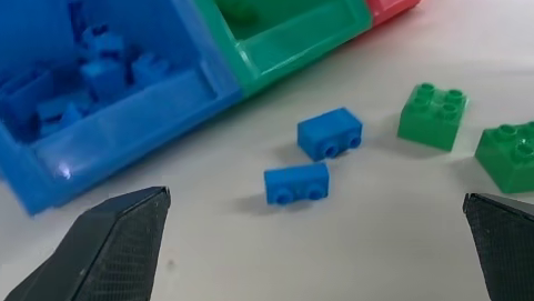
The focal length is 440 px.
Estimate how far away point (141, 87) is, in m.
0.267
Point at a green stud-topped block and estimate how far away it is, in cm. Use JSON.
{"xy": [524, 159], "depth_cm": 21.2}
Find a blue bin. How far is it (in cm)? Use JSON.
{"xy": [60, 80], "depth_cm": 28.8}
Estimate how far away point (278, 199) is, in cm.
21.8
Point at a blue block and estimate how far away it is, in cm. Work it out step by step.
Position in the image: (324, 136)
Edge pixels: (300, 146), (361, 123)
Span in the image = sqrt((361 - 300)**2 + (146 - 123)**2) = 65 px
Real span ~ 3.6 cm
Distance from the camera = focal length * real span / span in the image = 440 * 3.6 / 65 = 24.4 cm
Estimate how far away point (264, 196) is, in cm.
22.6
